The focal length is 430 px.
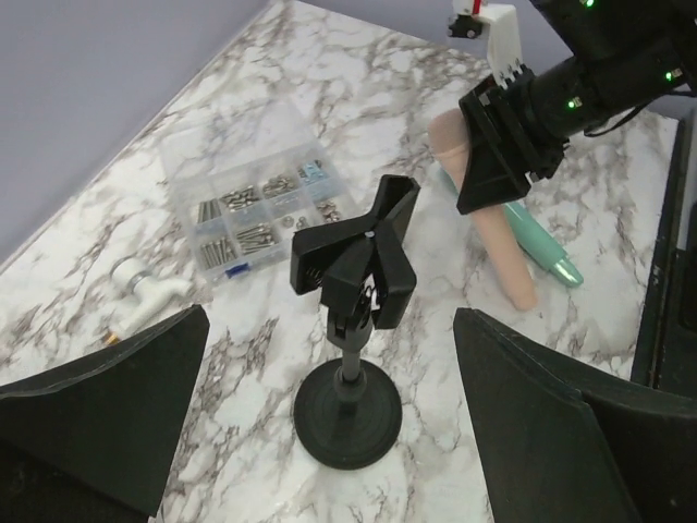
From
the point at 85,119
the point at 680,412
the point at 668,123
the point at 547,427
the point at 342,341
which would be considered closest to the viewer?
the point at 680,412

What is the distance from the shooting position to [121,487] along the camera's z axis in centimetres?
9.2

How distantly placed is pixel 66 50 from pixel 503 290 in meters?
0.582

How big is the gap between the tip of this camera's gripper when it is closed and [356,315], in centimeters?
4.3

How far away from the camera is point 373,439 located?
41.0cm

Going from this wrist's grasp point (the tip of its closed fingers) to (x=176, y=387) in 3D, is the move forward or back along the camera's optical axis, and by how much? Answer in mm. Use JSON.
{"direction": "back", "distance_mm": 28}

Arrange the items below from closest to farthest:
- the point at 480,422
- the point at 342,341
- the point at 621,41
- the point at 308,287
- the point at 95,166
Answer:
the point at 480,422 → the point at 308,287 → the point at 342,341 → the point at 621,41 → the point at 95,166

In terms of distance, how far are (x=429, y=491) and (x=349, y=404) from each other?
0.111 metres

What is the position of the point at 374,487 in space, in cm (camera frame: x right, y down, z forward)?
(2.2, 21.1, 40.5)

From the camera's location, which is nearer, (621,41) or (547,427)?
(547,427)

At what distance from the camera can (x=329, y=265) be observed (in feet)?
0.579

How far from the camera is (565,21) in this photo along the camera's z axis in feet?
0.861

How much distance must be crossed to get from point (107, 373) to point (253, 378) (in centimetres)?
38.1

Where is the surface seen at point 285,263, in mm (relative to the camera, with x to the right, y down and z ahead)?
(-80, -4, 520)

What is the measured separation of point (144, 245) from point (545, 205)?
0.521 m

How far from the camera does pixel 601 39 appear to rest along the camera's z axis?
267 mm

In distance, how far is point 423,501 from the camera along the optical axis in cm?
40.0

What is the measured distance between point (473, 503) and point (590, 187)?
0.436 meters

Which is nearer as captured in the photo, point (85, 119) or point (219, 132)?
point (85, 119)

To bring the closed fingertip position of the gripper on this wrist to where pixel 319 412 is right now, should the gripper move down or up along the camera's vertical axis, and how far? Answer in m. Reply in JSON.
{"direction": "down", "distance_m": 0.125}

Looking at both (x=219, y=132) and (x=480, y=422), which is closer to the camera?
(x=480, y=422)

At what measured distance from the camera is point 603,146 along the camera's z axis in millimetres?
619

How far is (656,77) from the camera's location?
11.05 inches

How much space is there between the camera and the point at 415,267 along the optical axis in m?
0.519

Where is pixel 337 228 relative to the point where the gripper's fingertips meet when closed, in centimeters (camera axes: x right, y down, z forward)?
(0.0, -3.5, 2.7)

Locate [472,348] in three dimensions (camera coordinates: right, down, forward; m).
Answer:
(0.037, 0.025, 0.129)

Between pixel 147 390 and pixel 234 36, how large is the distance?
0.777 metres
